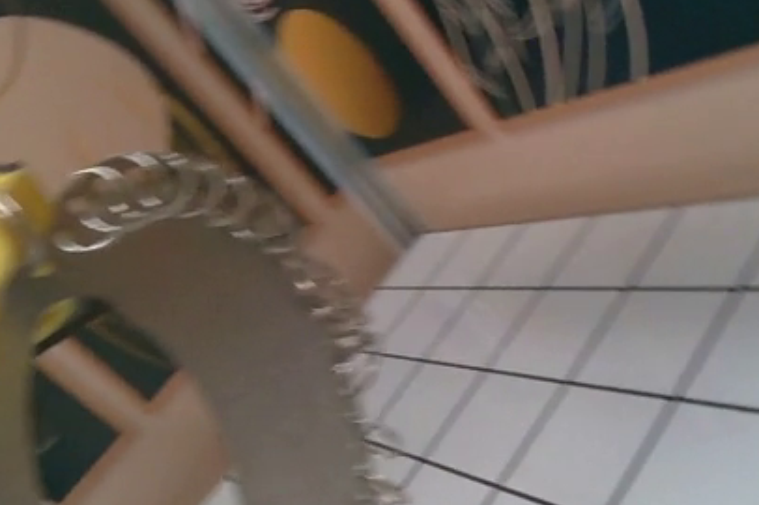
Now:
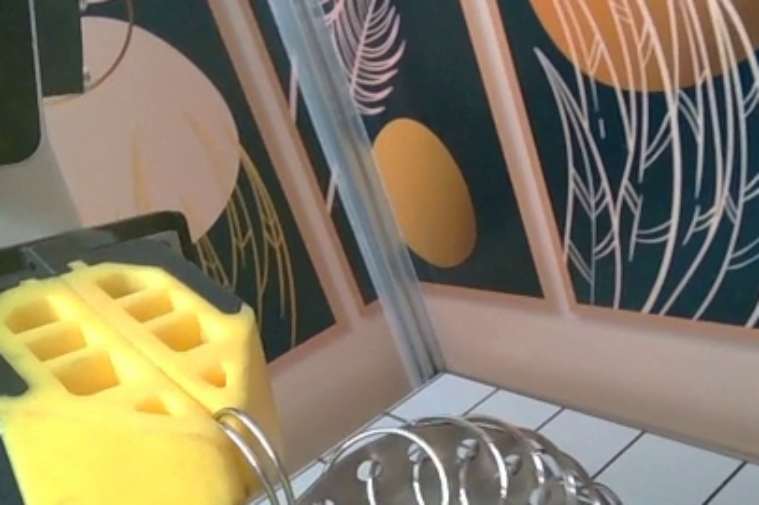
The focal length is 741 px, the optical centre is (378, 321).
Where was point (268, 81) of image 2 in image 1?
[166, 24]
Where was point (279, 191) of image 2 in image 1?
[211, 122]
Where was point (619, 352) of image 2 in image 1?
[551, 152]
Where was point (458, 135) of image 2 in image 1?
[340, 6]
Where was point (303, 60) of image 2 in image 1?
out of view
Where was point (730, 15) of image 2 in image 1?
out of view
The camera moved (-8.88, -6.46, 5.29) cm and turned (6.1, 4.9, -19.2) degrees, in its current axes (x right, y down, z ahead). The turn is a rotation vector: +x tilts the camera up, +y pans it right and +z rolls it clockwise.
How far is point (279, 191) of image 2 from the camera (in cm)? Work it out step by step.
Match in image 1: (211, 122)
Lens distortion: small
Corrected for the turn = (211, 122) rotated by (-6.1, -4.9, 19.2) degrees = (211, 147)
Shift in x = 211 - 279 = -68 px
Pixels from centre = 211 - 378 = -167 px
Depth = (focal length * move right - pixels from centre * move ahead) / shift = (741 * (-8.88) - (-167) * 5.29) / (-68) = (-6580.08 - (-883.43)) / (-68) = -5696.65 / (-68) = 83.8 cm
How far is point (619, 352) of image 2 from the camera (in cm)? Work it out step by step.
Match in image 1: (551, 152)
Lens distortion: small
Corrected for the turn = (551, 152) rotated by (-6.1, -4.9, 19.2) degrees = (516, 288)
Shift in x = 516 - 619 = -103 px
Pixels from centre = 516 - 378 = 138 px
Depth = (focal length * move right - pixels from centre * move ahead) / shift = (741 * (-8.88) - 138 * 5.29) / (-103) = (-6580.08 - 730.02) / (-103) = -7310.1 / (-103) = 71.0 cm
